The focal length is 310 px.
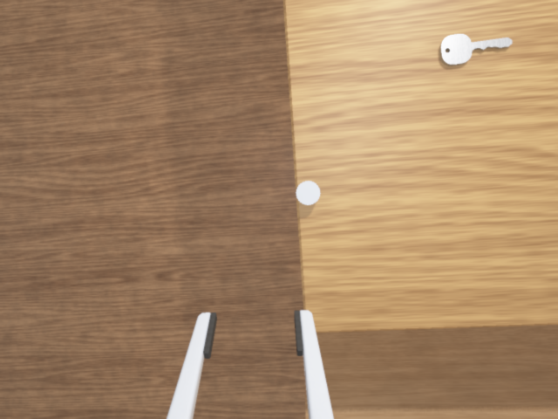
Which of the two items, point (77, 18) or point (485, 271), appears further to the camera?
point (77, 18)

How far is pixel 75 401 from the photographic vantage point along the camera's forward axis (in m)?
1.243

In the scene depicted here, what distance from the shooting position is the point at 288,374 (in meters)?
1.171

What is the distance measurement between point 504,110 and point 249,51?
1062mm

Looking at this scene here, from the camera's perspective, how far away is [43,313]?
1239 mm

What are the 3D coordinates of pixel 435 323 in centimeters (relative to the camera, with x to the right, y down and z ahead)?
(13.3, 9.6, 25.9)

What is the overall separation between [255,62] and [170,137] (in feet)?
1.405

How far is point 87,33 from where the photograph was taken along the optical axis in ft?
3.874

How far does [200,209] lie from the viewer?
1.173 m

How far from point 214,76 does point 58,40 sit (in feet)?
2.083

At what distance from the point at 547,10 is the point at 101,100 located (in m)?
1.332

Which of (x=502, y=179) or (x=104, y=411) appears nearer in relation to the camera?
(x=502, y=179)

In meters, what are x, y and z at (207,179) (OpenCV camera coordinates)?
(-0.271, -0.115, 1.166)

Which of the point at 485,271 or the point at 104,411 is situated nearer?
the point at 485,271

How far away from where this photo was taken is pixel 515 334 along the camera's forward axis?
60.4 centimetres

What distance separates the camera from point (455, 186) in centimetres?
25.4

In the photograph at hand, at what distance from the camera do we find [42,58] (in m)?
1.199
